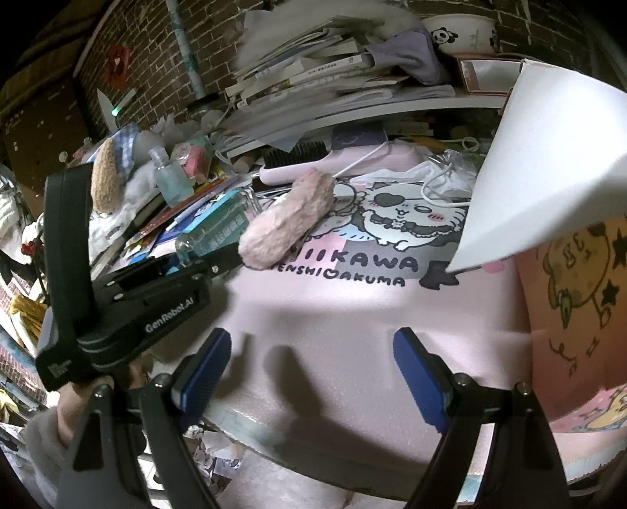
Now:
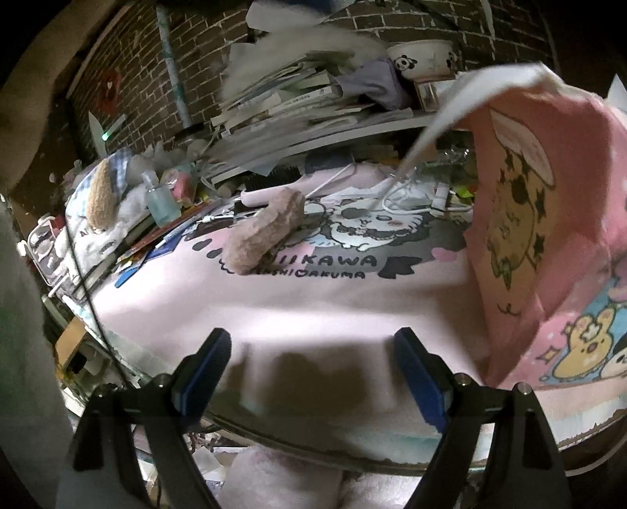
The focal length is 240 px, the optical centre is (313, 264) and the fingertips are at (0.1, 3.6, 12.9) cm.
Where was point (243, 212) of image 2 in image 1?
[262, 191]
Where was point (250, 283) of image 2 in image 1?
[270, 281]
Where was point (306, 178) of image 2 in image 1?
[334, 155]
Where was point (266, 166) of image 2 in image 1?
[288, 140]
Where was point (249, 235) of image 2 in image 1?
[272, 228]
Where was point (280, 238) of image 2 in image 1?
[306, 229]
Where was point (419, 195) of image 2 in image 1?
[462, 186]
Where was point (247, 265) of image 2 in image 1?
[268, 261]
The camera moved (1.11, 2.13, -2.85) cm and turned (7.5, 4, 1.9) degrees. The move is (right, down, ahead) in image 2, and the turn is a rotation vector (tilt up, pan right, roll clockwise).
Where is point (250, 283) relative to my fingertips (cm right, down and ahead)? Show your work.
Match in image 1: (270, 281)
Lens distortion: small
With the camera's turn undone = (270, 281) rotated by (-7.5, -4, -1.9) degrees = (253, 315)
Parallax in y = 315 - 283 = 32 px
Pixels from centre = 315 - 264 = 51 px
Depth = (focal length * move down - pixels from centre * move ahead) / parallax = (240 * 2.13 - 51 * (-2.85)) / 32 = (511.2 - (-145.35)) / 32 = 656.55 / 32 = 20.5 cm
Right of the camera = (x - centre x) * depth / focal length = (250 - 313) * 20.5 / 240 = -5.4 cm
Down from the camera = (y - centre y) * depth / focal length = (283 - 264) * 20.5 / 240 = 1.6 cm
From the fingertips = (right, down, depth) - fingertips = (-5.4, 1.6, 20.5) - (0.1, 3.6, 12.9) = (-5.5, -2.0, 7.6) cm
Would closing now pinch that exact spot? no
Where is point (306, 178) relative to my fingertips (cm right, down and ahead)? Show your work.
Match in image 1: (334, 155)
Lens distortion: too large to triangulate
Estimated depth: about 29.9 cm
Right of the camera: about -0.9 cm
Down from the camera: about -11.3 cm
From the fingertips = (right, down, depth) - fingertips = (-0.9, -11.3, 29.9) - (0.1, 3.6, 12.9) = (-1.0, -14.9, 17.0) cm
Would closing now pinch that exact spot? no
